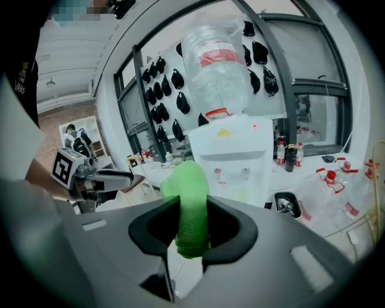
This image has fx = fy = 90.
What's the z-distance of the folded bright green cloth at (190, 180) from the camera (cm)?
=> 10.0 centimetres
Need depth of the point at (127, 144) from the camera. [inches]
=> 68.9 inches
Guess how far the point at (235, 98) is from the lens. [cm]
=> 27.9 centimetres
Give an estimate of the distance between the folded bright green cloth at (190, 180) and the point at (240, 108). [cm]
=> 33.4 centimetres
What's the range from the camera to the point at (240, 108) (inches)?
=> 11.9 inches
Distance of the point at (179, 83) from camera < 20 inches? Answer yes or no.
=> no
